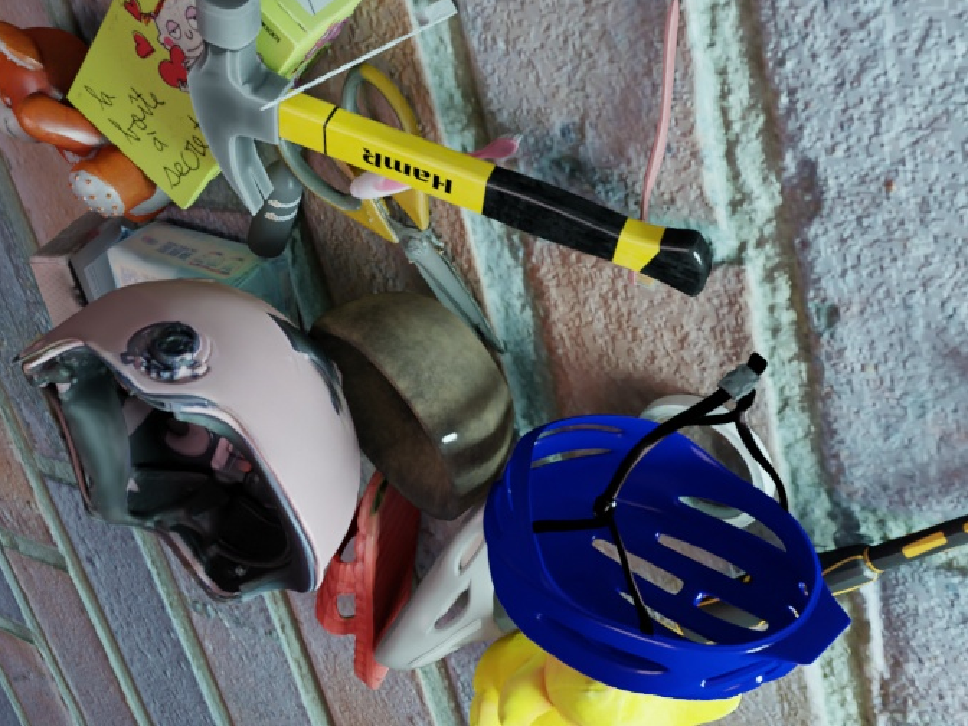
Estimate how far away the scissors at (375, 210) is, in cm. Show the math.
Edge pixels: (283, 142), (500, 353)
True size across the view ~ 20.0 cm
Apparent size = sqrt((500 - 283)**2 + (353 - 142)**2) = 303 px
Focal length ~ 1320 px
Distance = focal length * true size / apparent size = 1320 * 20.0 / 303 = 87.1 cm
